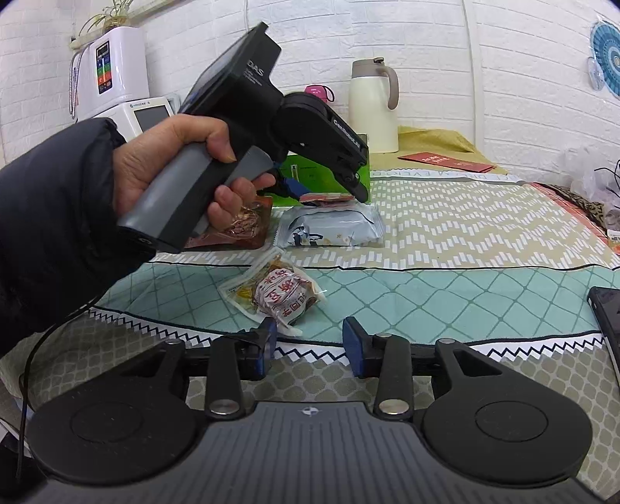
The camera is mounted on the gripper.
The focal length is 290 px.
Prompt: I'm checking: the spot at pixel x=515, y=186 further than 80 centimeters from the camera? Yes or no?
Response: No.

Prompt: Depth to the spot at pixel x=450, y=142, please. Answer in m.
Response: About 0.716 meters from the camera.

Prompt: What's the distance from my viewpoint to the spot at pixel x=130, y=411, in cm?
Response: Looks like 4.6 centimeters.

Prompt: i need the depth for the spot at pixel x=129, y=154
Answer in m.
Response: I'd say 0.122 meters.

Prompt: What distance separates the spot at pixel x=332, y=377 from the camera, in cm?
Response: 14.3 centimeters, roughly.

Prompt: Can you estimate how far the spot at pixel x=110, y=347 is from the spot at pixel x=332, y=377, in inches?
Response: The distance is about 6.4 inches.

